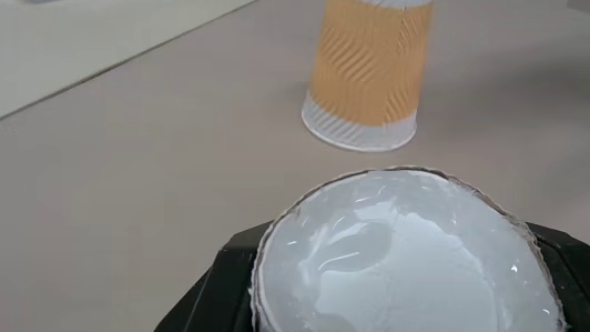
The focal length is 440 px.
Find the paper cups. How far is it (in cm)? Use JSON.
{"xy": [370, 56], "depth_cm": 22.0}
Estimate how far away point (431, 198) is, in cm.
7.5
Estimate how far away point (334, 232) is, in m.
0.071
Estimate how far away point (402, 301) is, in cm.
6.4
